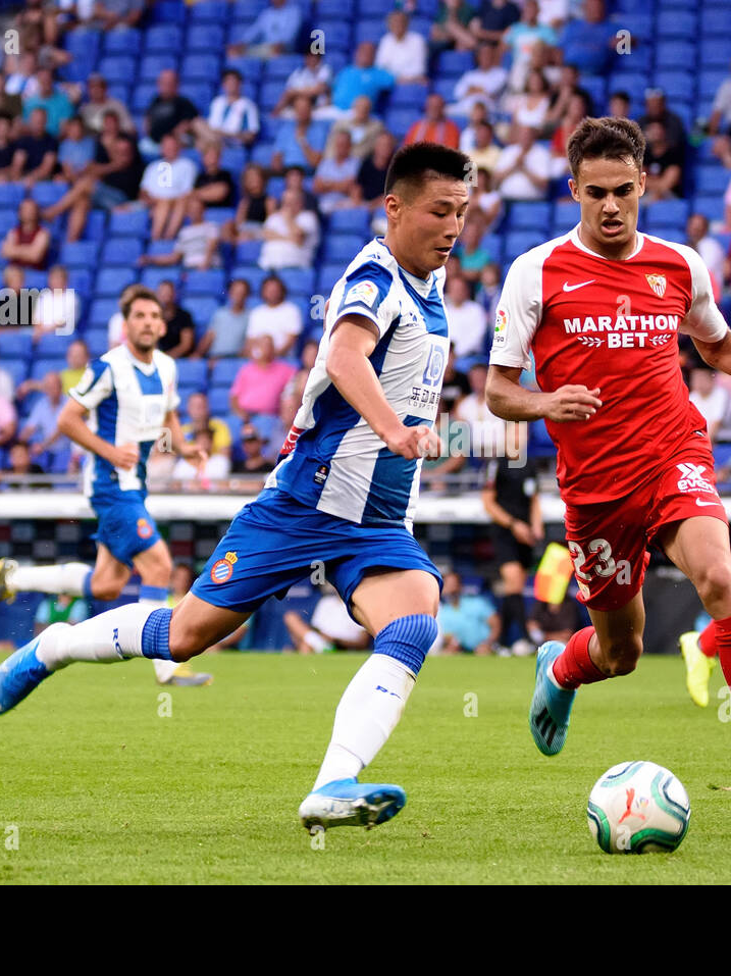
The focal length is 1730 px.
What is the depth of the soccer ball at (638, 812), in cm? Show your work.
Edges: (587, 807), (690, 807)
Real size ≈ 31.6 cm
Apparent size = 690 - 587 = 103 px
Distance = focal length * real size / apparent size = 1730 * 31.6 / 103 = 530.8 cm
